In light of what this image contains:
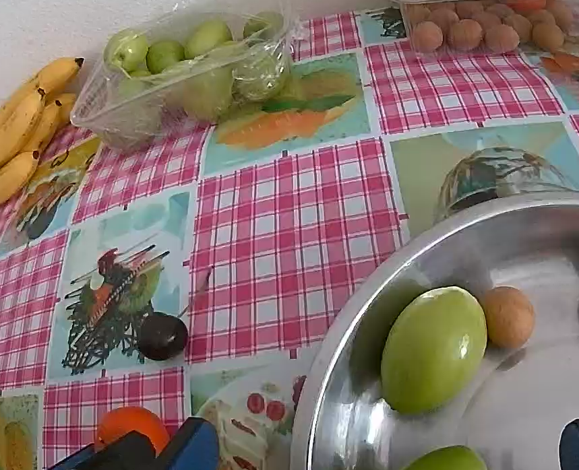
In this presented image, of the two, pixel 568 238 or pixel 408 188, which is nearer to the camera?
pixel 568 238

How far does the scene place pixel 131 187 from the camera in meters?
0.305

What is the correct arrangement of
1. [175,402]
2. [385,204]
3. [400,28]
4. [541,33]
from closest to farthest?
1. [175,402]
2. [385,204]
3. [541,33]
4. [400,28]

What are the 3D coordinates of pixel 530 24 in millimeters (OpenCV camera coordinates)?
(178, -181, 262)

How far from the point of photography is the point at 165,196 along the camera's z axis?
0.286m

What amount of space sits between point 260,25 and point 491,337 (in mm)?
303

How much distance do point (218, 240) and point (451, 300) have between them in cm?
14.6

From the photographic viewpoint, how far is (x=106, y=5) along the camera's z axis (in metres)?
0.362

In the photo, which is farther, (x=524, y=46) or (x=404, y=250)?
(x=524, y=46)

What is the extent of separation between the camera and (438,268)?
170 millimetres

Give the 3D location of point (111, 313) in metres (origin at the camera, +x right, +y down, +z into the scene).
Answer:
(-0.118, 0.045, 0.250)

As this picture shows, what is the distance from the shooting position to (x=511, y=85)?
24.9 cm

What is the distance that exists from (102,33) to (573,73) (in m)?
0.452

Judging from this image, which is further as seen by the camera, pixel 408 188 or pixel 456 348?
pixel 408 188

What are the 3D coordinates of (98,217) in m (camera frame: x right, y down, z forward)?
(-0.151, -0.018, 0.302)

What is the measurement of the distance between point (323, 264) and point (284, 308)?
31 millimetres

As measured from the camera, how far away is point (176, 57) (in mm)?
355

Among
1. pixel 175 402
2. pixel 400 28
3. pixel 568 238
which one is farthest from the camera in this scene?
pixel 400 28

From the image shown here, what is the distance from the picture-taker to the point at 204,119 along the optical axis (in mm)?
315

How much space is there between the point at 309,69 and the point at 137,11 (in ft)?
0.695

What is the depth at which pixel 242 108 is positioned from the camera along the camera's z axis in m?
0.315

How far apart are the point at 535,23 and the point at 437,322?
27.2cm

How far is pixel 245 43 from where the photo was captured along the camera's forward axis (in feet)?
0.888
